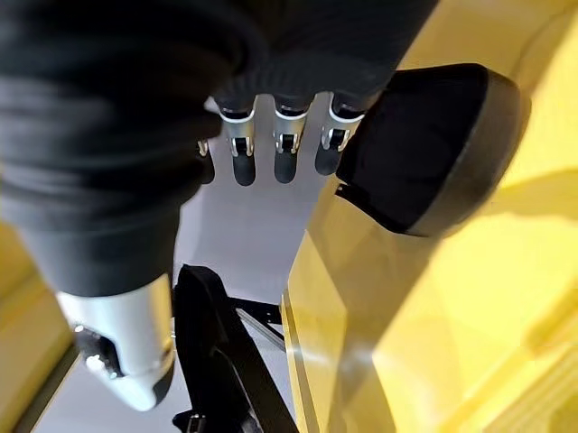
more remote of the spot at <462, 315> and the spot at <340, 394> - The spot at <340, 394>
depth at the spot at <109, 302> - 3 inches
distance from the spot at <517, 290> to the spot at <340, 394> - 10 inches
camera range to the spot at <452, 403> - 8 inches
the spot at <517, 290> depth estimate - 7 inches
the spot at <462, 315> ↔ the spot at <109, 302> distance - 9 inches
